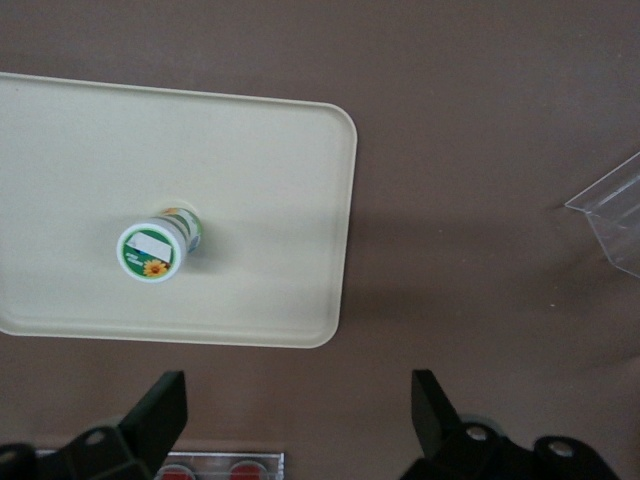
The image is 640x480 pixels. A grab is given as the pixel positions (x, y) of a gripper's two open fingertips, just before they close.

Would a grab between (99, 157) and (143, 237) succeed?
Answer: No

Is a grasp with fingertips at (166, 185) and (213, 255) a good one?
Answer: No

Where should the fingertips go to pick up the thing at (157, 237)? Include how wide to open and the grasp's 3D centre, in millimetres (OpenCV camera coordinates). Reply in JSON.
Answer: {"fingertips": [[132, 212], [189, 274]], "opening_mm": 76, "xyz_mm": [-152, 3, 357]}

